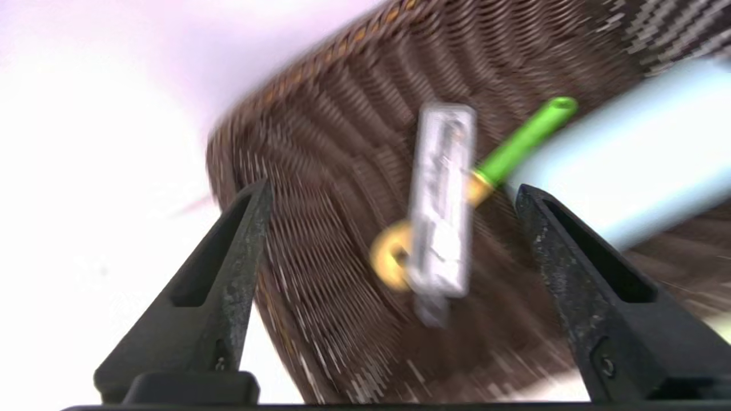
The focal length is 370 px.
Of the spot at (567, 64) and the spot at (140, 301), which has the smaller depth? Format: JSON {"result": "spot at (567, 64)"}
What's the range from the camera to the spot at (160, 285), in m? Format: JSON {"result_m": 0.350}
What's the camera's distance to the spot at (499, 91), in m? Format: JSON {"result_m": 0.268}
